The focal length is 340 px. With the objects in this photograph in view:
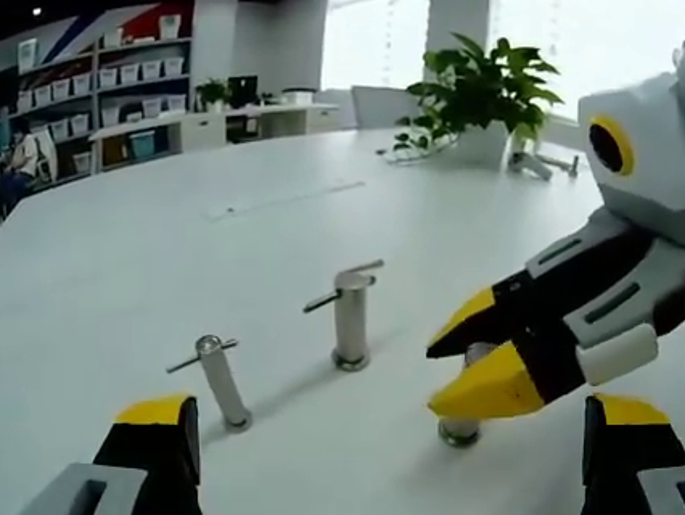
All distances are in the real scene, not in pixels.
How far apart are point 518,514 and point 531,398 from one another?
0.08 m

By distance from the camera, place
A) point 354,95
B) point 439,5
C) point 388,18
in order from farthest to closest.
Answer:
point 388,18 > point 439,5 > point 354,95

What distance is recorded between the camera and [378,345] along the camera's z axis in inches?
9.58

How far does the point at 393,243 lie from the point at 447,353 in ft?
0.79

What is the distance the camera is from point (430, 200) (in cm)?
54.5

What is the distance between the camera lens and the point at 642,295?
8.8cm

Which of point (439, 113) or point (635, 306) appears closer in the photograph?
point (635, 306)

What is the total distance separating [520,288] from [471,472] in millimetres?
103

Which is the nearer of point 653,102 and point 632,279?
point 653,102

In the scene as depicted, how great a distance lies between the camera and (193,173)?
714 mm

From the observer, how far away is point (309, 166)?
739mm

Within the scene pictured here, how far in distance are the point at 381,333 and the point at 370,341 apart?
0.01 m

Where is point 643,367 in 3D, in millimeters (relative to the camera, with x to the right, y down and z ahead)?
(248, 96, 190)

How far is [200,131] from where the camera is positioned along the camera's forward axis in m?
2.48

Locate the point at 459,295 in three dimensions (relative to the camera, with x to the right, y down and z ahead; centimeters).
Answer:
(10.7, 3.5, 29.9)

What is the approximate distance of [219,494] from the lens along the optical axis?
0.445ft

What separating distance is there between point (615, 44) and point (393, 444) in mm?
2695

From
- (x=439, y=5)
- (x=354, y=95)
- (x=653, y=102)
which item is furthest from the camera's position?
(x=439, y=5)

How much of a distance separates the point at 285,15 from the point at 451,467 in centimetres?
587.0

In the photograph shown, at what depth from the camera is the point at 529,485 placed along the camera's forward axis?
0.434 feet

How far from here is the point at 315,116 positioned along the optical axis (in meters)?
3.24

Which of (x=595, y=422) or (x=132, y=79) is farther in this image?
(x=132, y=79)

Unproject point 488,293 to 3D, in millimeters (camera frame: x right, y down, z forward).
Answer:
(74, 19, 163)
